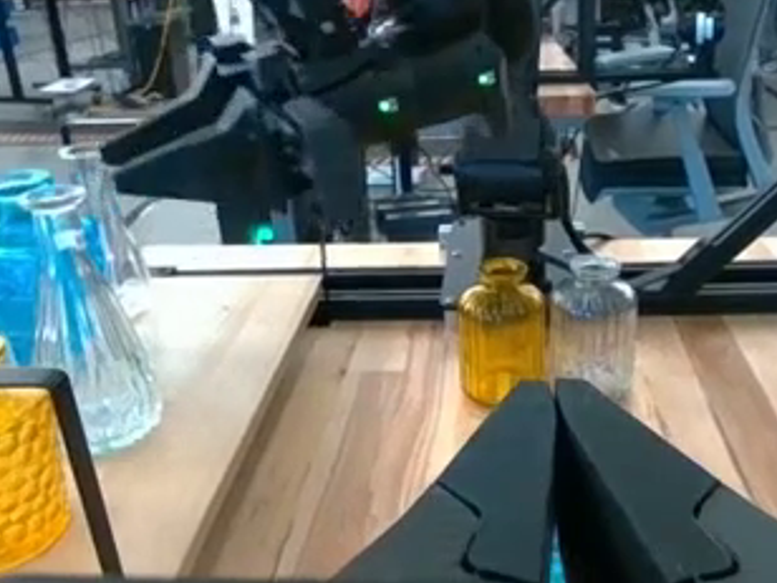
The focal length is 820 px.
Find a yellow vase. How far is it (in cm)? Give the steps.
Location: (498, 306)
Endpoints: (460, 333), (546, 328)
Apparent size = √((546 − 460)² + (333 − 328)²) = 86 px
True size ≈ 6.0 cm
Depth = focal length × true size ÷ apparent size = 820 × 6.0 ÷ 86 = 57.2 cm
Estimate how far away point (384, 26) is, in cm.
42.5
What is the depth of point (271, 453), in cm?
53.9
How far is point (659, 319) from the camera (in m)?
0.70
